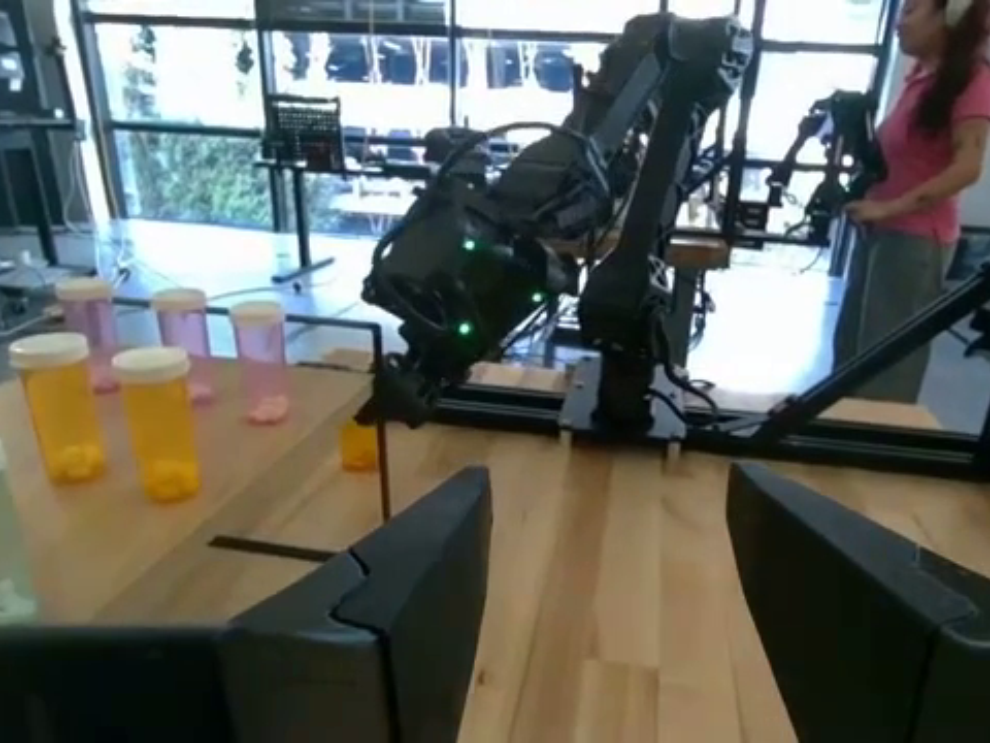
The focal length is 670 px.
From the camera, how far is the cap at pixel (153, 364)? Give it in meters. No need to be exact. 0.26 meters
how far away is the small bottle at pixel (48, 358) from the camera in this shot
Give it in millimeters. 265 millimeters
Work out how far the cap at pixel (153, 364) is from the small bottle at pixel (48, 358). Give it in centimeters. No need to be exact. 5 centimeters
